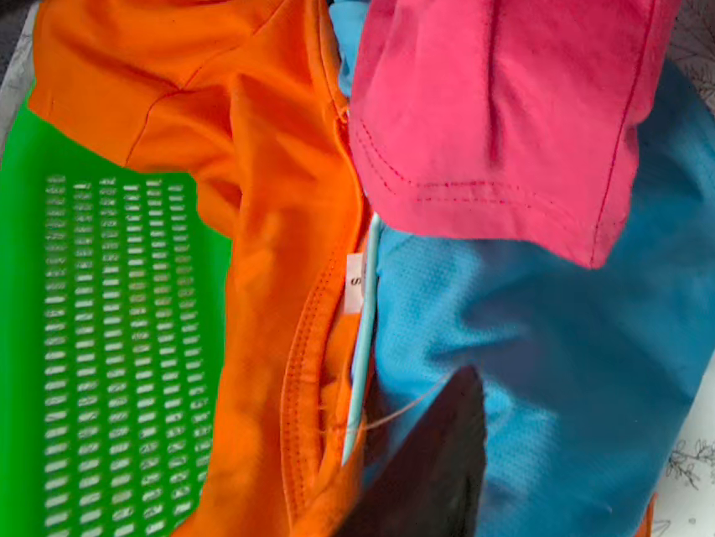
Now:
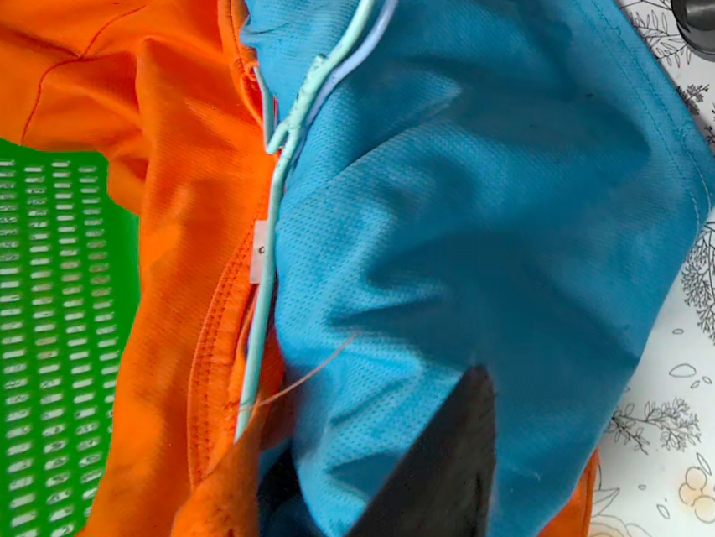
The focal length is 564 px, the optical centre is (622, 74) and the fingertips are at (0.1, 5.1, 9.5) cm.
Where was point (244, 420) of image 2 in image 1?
[351, 442]
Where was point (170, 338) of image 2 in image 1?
[264, 356]
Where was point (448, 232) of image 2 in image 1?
[527, 275]
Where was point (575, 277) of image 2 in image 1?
[635, 318]
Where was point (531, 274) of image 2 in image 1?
[598, 316]
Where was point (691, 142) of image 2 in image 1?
out of view
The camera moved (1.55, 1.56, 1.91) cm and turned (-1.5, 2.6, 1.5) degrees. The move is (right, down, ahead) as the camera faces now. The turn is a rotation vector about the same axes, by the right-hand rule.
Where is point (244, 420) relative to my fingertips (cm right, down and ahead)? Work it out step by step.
Same point in image 1: (351, 442)
Lens distortion: small
With the camera's turn undone = (351, 442) rotated by (1.5, -2.6, -1.5) degrees = (333, 437)
Shift in x = 333 − 244 = 89 px
Pixels from centre = 333 − 622 = -289 px
Depth = (focal length × move right − pixels from centre × move ahead) / shift = (564 × 1.55 − (-289) × 1.91) / 89 = (874.2 − (-551.99)) / 89 = 1426.19 / 89 = 16.0 cm
Right of the camera ≈ -10.7 cm
Down from the camera ≈ 9.1 cm
From the fingertips = (right, down, depth) − fingertips = (-10.7, 9.1, 16.0) − (0.1, 5.1, 9.5) = (-10.8, 4.0, 6.5) cm
Would the fingertips close on that exact spot? no
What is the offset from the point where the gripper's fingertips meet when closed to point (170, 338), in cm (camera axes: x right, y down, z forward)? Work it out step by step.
Same point in image 1: (264, 356)
Lens distortion: small
With the camera's turn undone = (264, 356) rotated by (1.5, -2.6, -1.5) degrees = (240, 356)
Shift in x = 240 − 170 = 70 px
Pixels from centre = 240 − 622 = -382 px
Depth = (focal length × move right − pixels from centre × move ahead) / shift = (564 × 1.55 − (-382) × 1.91) / 70 = (874.2 − (-729.62)) / 70 = 1603.82 / 70 = 22.9 cm
Right of the camera ≈ -18.5 cm
Down from the camera ≈ 10.0 cm
From the fingertips = (right, down, depth) − fingertips = (-18.5, 10.0, 22.9) − (0.1, 5.1, 9.5) = (-18.6, 4.9, 13.4) cm
Would the fingertips close on that exact spot? no
